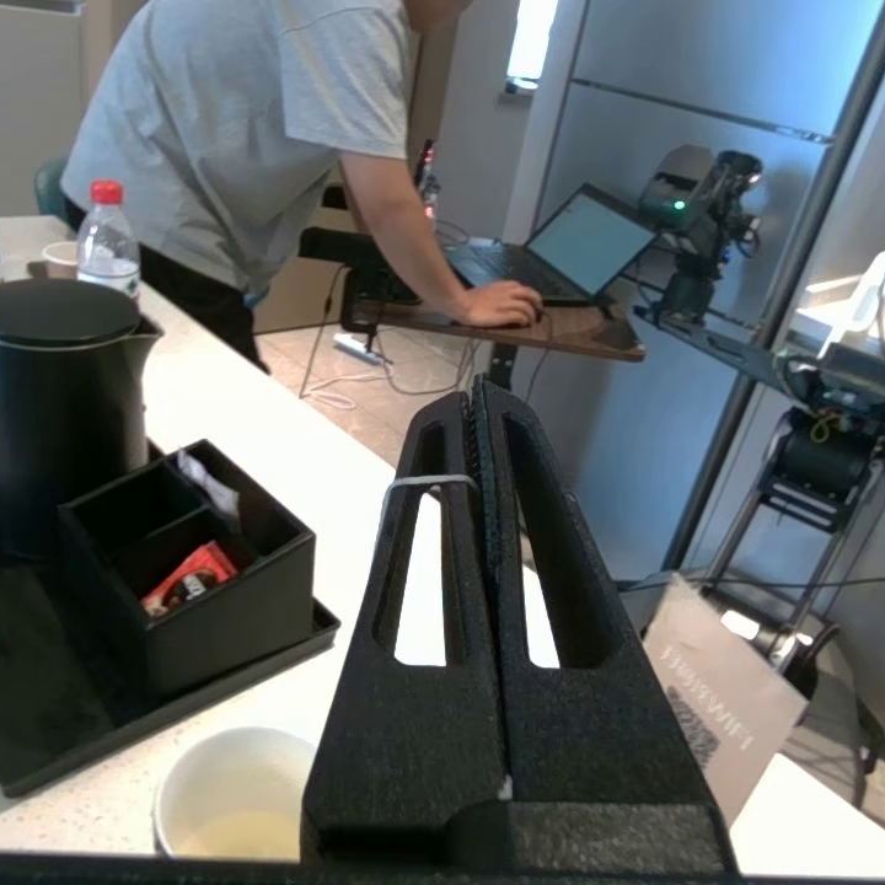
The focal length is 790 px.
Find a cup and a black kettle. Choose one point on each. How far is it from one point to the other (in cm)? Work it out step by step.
Cup: at (226, 803), depth ≈ 39.3 cm
Black kettle: at (57, 336), depth ≈ 54.8 cm
Gap across the image ≈ 29.7 cm
Depth gap = 54.8 − 39.3 = 15.5 cm
Straight-line distance = √(gap across the image² + depth gap²) = √(29.7² + 15.5²) = 33.5 cm
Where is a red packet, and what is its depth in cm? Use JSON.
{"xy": [204, 569], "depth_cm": 55.0}
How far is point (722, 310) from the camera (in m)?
1.605
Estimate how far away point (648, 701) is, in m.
0.076
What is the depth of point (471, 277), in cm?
153.4
